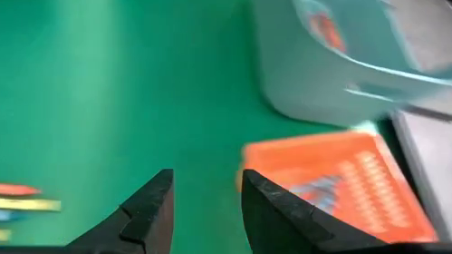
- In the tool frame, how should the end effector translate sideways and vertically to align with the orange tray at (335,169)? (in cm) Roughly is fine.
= right by 16; down by 9
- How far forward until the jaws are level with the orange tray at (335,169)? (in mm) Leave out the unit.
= 198
